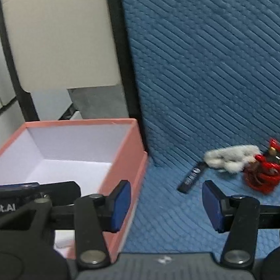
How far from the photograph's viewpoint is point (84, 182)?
0.528m

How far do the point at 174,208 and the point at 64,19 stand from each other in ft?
1.341

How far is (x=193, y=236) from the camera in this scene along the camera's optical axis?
366 mm

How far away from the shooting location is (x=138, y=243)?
0.378 metres

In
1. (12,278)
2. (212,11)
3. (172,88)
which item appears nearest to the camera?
(12,278)

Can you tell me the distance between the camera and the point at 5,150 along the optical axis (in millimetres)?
511

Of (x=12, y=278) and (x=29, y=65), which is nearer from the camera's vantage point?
(x=12, y=278)

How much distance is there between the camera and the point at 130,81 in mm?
441

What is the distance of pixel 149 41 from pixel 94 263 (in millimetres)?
395

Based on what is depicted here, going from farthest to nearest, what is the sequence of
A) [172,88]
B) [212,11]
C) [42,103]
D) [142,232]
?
[42,103]
[172,88]
[142,232]
[212,11]

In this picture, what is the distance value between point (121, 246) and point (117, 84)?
0.294 m

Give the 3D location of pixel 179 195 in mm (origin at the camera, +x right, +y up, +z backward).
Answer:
(72, -103, -441)

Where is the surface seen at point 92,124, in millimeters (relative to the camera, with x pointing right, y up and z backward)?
(-99, 31, -503)

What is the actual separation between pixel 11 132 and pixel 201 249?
66.4 cm

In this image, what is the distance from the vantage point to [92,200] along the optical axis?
10.1cm

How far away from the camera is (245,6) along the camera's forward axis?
1.069 ft

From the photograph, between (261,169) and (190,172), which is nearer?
(261,169)

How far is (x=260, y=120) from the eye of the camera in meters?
0.423

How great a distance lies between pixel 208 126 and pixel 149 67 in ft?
0.520

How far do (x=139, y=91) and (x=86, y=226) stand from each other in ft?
1.284

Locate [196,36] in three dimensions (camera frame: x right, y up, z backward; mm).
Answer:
(92, 172, -376)

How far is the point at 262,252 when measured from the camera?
30.2 cm

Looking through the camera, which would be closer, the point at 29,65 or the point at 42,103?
the point at 29,65
